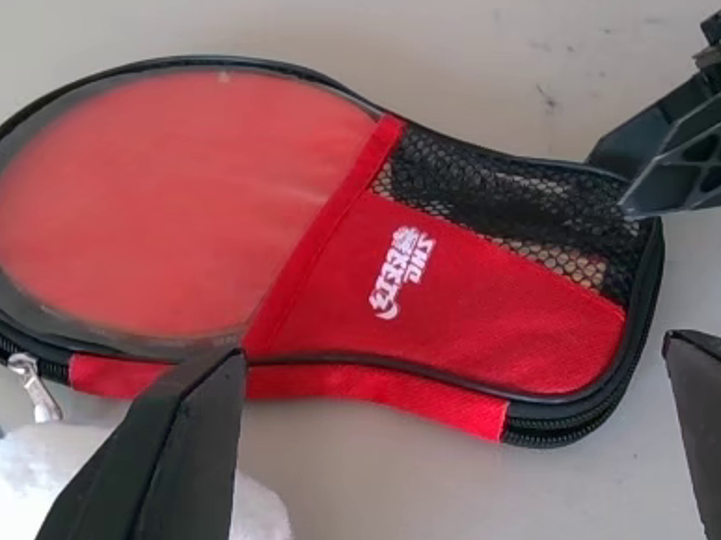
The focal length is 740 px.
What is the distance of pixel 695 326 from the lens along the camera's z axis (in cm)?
26.9

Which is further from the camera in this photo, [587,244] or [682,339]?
[587,244]

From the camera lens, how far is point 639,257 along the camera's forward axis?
0.264 m

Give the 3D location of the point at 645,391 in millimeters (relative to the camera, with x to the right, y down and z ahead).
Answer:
(101, 43, 249)

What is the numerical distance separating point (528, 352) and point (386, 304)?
52 mm

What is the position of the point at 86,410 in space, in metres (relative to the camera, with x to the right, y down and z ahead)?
(-0.094, 0.049, 0.253)

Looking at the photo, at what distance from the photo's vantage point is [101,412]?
252 mm

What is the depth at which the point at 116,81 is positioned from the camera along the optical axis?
14.56 inches

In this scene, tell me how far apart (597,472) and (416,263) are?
0.096 m

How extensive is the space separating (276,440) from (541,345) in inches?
3.70

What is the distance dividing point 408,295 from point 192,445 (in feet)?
0.538

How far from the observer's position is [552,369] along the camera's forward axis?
0.765 ft

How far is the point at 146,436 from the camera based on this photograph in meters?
0.095

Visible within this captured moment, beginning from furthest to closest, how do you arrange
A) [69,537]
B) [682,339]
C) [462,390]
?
[462,390] → [682,339] → [69,537]

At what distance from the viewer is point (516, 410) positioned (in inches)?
8.95

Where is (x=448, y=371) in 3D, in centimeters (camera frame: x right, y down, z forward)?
(2.9, 3.3, 23.6)

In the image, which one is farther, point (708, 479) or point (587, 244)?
point (587, 244)

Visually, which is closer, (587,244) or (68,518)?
(68,518)

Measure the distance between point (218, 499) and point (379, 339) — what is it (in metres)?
0.144

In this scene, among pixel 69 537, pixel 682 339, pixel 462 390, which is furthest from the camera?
pixel 462 390

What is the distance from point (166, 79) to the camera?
36.7 centimetres

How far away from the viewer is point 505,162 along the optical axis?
303 millimetres

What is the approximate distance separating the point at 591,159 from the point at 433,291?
107 millimetres
